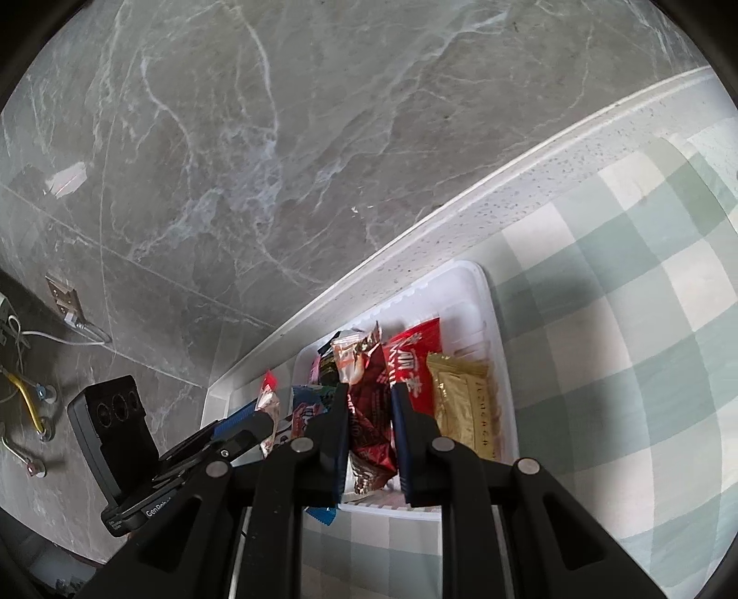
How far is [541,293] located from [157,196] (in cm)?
33.7

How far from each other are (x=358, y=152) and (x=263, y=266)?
0.524 feet

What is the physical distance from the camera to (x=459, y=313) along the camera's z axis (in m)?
0.232

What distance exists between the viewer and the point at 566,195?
0.171 metres

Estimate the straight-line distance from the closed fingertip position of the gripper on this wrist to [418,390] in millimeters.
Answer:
57

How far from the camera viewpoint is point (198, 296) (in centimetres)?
32.2

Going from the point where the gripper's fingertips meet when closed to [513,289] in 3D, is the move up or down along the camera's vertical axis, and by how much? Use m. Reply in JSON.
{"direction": "up", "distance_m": 0.058}

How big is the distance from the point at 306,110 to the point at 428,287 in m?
0.172

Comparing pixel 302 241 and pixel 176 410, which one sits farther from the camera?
pixel 176 410

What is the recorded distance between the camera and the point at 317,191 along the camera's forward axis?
8.18 inches

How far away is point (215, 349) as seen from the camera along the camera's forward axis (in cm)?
45.2

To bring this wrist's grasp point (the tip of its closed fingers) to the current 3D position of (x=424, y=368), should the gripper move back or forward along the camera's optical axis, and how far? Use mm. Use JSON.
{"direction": "forward", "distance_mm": 55}

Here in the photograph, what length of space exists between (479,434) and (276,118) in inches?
9.58

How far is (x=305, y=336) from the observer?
0.373 meters

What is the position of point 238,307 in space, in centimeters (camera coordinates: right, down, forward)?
(-17.4, -1.3, 34.3)

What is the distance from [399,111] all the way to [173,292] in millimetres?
344

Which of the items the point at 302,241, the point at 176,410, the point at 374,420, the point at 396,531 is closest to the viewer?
the point at 374,420

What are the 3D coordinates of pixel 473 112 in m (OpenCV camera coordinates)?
(0.070, -0.140, 0.146)

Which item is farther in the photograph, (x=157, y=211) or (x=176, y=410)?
(x=176, y=410)

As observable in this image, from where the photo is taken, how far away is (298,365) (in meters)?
0.360

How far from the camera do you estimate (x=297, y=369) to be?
0.358 m

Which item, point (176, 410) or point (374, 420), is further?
point (176, 410)

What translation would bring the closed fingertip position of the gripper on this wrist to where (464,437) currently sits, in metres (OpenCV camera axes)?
(0.053, 0.032, 0.017)

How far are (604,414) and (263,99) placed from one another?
29.2 cm

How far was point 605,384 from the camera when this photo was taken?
0.399 ft

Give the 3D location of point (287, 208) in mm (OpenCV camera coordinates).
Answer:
(-71, -93, 221)

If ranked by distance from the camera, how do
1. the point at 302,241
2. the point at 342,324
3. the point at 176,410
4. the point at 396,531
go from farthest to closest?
the point at 176,410 > the point at 342,324 > the point at 302,241 > the point at 396,531
